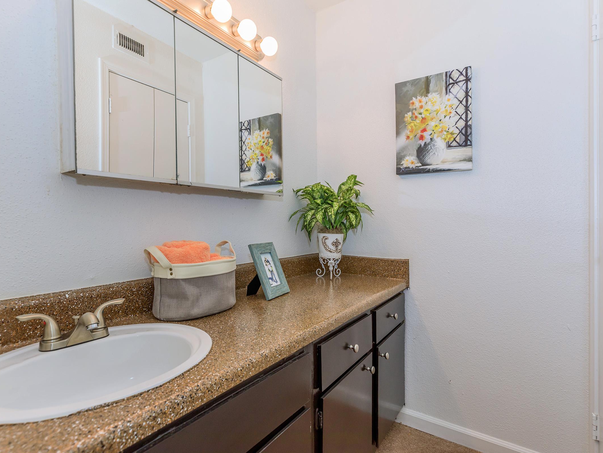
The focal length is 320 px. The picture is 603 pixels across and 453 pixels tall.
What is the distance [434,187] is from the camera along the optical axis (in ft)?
5.24

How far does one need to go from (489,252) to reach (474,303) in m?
0.25

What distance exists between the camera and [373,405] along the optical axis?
4.38 ft

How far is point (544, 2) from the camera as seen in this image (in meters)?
1.35

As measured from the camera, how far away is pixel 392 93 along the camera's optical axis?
1.71 metres

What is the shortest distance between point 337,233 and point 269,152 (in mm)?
536

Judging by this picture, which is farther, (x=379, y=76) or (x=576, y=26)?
(x=379, y=76)

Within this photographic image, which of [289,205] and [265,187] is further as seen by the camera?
[289,205]

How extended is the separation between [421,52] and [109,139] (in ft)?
4.95

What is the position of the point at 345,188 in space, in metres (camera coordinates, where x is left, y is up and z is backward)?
(-0.24, 0.20, -1.67)

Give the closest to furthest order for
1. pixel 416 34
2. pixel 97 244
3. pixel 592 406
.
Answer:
pixel 97 244 → pixel 592 406 → pixel 416 34

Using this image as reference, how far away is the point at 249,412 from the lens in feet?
2.29

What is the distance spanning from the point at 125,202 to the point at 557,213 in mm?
1673

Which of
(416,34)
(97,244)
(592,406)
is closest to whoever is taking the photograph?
(97,244)

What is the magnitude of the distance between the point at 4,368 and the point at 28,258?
296 mm

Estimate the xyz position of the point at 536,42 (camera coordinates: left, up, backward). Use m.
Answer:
(-1.03, 0.80, -1.37)

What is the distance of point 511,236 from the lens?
142 cm

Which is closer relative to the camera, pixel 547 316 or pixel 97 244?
pixel 97 244

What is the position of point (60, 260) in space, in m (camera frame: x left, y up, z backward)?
(0.66, -0.09, -0.89)

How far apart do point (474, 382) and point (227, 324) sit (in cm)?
127

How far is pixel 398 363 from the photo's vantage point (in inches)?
62.7

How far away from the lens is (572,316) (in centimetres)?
130

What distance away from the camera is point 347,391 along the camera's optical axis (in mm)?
1107
